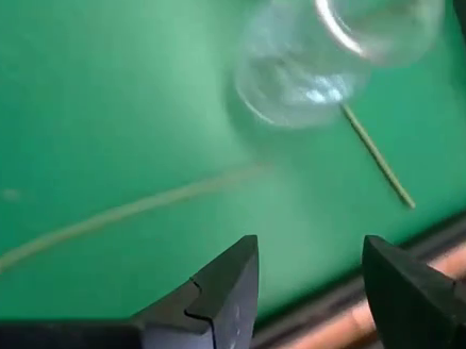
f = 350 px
What forward advance puts the fingertips level with the round vase at (360, 44)?
[1] 0.39 m
[2] 0.08 m
[3] 0.18 m
3
distance left right from fingers to the round vase at (360, 44)?
[1] right by 0.05 m
[2] left by 0.05 m
1
vertical offset of the round vase at (360, 44) from the tool axis in the tool frame?
[1] up by 0.07 m
[2] down by 0.07 m
1
